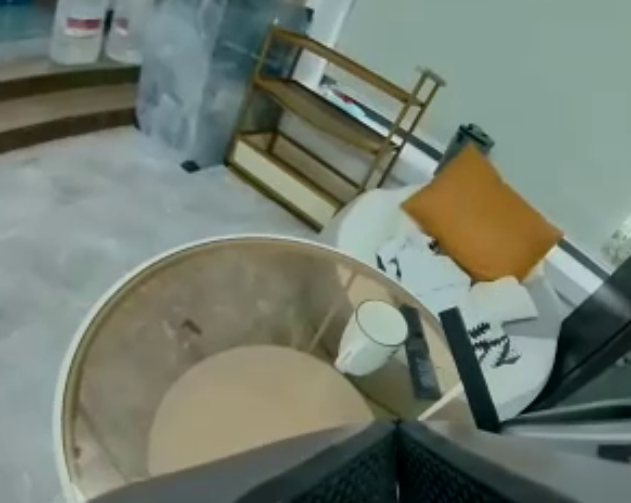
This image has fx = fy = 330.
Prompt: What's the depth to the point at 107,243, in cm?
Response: 104.9 centimetres.

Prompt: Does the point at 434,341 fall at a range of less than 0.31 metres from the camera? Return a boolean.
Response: False

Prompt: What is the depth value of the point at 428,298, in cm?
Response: 103.3 centimetres.

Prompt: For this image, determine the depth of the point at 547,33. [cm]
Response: 102.3 centimetres.

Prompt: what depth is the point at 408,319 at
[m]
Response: 0.545 metres.

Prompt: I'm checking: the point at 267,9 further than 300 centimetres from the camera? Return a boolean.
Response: False

